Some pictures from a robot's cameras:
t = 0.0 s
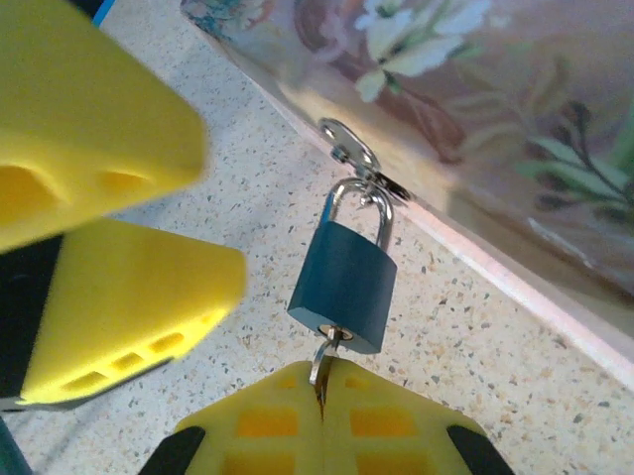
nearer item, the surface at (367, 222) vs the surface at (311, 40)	the surface at (311, 40)
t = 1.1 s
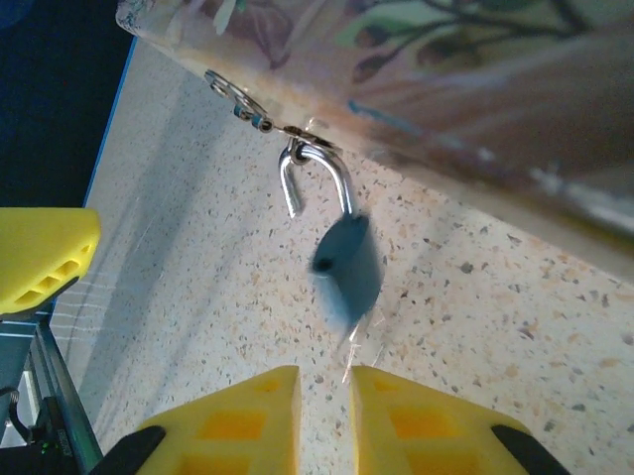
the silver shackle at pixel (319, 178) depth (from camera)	177 mm
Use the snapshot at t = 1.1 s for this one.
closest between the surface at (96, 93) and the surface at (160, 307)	the surface at (160, 307)
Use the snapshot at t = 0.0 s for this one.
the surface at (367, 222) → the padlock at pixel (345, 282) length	93 mm
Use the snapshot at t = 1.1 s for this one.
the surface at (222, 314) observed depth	209 mm
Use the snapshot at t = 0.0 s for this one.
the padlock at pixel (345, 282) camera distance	87 mm
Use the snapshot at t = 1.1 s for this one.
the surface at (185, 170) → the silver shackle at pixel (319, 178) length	161 mm
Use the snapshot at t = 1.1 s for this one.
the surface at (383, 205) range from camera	146 mm
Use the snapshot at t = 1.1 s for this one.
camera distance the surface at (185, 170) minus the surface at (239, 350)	108 mm
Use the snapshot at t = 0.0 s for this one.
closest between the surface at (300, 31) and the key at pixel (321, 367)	the key at pixel (321, 367)
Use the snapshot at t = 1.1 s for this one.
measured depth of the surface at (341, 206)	161 mm
